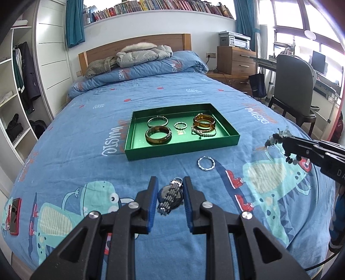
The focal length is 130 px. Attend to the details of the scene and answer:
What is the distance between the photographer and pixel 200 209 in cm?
7.7

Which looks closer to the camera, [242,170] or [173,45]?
[242,170]

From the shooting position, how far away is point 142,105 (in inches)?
23.09

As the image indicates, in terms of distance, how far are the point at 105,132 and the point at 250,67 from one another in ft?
6.863

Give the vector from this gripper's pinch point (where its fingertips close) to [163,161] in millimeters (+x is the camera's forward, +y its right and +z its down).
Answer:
(184, -17, 4)

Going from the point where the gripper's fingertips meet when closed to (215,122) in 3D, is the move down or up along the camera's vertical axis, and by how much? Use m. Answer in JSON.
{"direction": "up", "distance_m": 0.108}

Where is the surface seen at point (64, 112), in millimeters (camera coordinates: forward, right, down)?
(750, -810, -251)

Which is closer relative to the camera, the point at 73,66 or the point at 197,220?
the point at 197,220

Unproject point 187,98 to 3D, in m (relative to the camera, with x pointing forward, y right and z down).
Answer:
(0.637, 0.087, -0.235)

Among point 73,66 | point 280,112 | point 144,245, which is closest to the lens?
point 144,245

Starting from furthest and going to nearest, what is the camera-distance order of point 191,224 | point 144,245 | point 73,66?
point 73,66 → point 144,245 → point 191,224

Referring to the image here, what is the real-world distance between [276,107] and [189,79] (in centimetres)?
164.5

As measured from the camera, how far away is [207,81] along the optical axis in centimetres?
95.5

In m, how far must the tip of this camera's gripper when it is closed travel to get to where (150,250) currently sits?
0.154

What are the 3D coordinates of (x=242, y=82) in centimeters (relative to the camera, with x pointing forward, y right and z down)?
(159.9, 106.9, -92.9)

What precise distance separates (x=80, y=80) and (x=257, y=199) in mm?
1686

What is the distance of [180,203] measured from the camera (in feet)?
0.362

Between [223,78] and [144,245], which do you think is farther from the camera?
[223,78]

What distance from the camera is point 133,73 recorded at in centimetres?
115.6

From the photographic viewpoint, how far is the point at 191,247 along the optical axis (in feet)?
0.564

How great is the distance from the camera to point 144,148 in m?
0.305

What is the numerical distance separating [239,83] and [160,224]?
2.028 m

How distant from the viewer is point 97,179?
0.926 feet

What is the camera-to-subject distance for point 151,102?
625 millimetres

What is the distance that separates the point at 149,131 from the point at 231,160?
24.9 cm

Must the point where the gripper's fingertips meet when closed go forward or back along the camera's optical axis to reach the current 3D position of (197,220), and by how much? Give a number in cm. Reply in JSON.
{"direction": "back", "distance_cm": 6.0}

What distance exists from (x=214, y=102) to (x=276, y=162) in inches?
16.00
